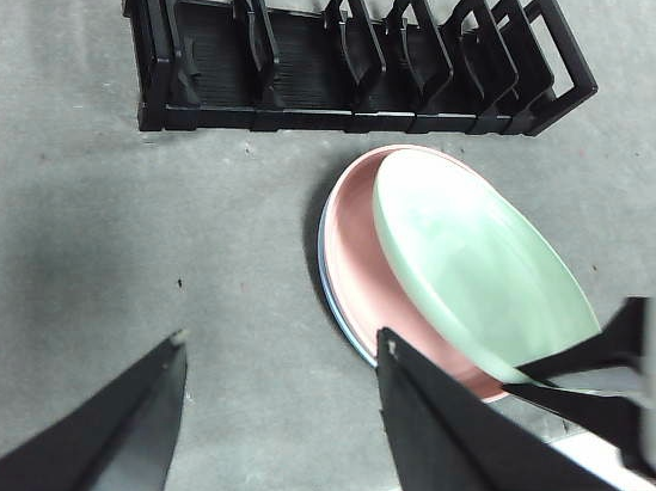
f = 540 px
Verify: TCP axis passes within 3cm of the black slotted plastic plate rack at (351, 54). Nope.
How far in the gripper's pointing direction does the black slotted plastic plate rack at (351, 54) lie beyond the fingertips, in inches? 14.8in.
